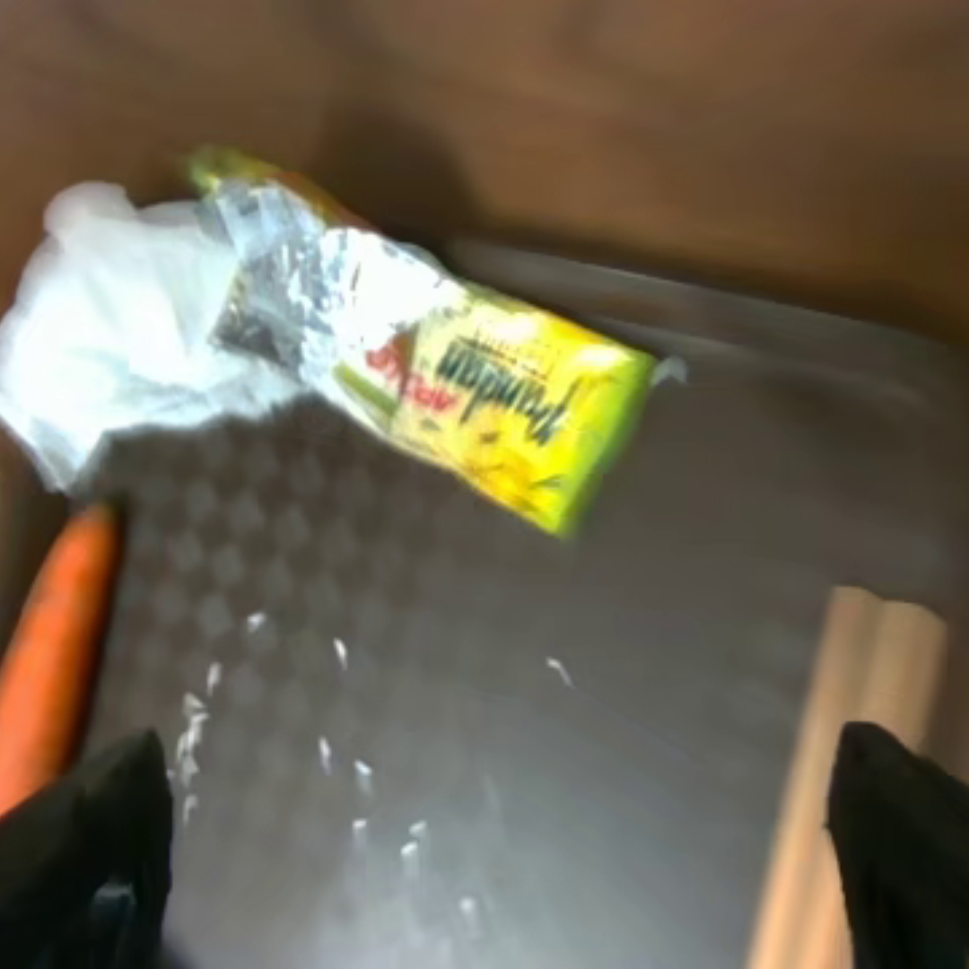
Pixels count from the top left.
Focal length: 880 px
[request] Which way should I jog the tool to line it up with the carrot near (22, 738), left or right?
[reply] Left, no doubt.
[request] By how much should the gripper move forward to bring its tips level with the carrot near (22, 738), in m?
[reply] 0.143 meters along the approach axis.
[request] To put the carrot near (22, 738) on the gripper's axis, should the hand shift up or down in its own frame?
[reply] Shift down.
